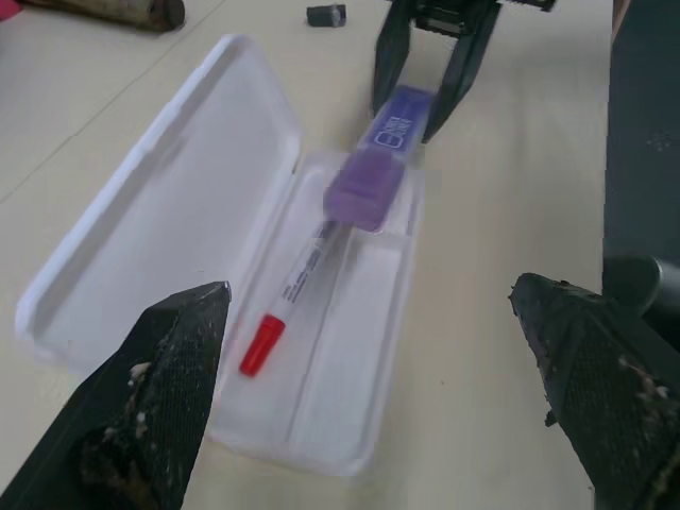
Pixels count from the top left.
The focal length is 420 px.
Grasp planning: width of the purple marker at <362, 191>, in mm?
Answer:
roughly 28mm
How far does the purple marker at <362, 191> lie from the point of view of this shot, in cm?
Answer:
Somewhere near 20.7cm.
